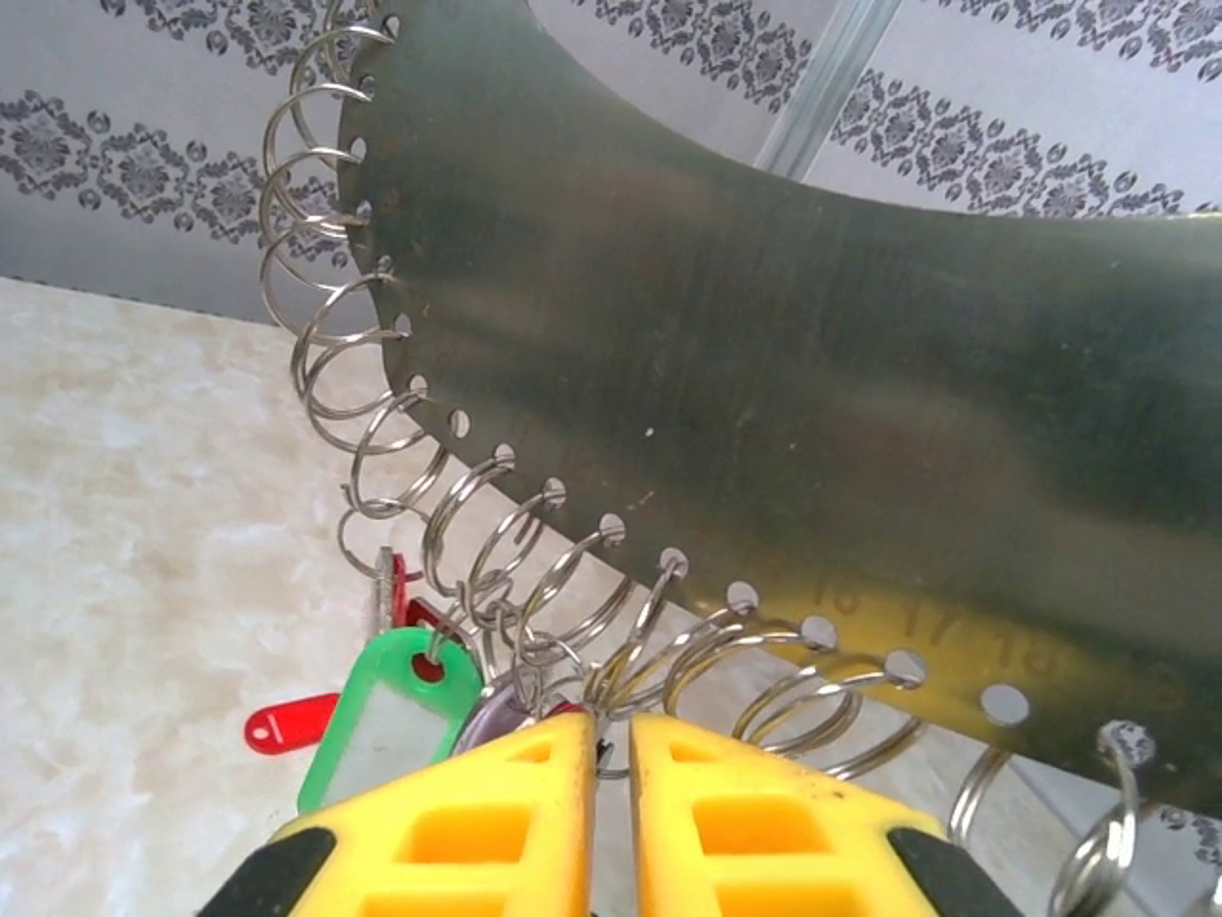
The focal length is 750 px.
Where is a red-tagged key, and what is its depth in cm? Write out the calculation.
Pixel: (281, 726)
Edges: (288, 701), (300, 748)
Apparent span = sqrt((300 - 288)^2 + (748 - 701)^2) = 49 px
True span: about 2.1 cm
Depth = focal length * true span / apparent span = 750 * 2.1 / 49 = 32.1 cm
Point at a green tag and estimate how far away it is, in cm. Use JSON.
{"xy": [405, 740], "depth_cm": 12.2}
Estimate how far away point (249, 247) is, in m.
0.60
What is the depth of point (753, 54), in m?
0.70
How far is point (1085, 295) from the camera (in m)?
0.07
